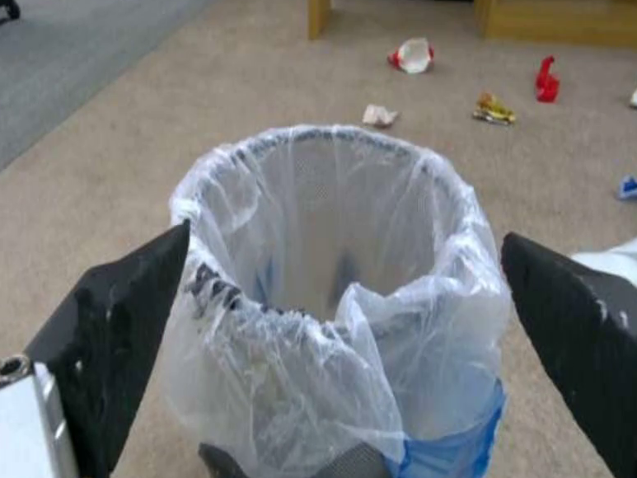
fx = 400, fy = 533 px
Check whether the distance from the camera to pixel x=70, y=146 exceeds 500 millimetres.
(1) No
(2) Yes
(2)
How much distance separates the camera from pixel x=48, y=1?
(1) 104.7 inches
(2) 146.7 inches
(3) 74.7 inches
(3)
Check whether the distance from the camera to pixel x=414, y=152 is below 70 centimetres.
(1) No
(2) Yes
(2)
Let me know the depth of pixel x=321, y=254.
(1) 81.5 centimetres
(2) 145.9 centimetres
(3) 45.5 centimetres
(3)
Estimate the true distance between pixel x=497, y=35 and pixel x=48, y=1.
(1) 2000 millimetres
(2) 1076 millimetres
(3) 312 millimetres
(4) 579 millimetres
(1)
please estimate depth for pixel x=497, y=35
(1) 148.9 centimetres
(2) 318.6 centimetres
(1)
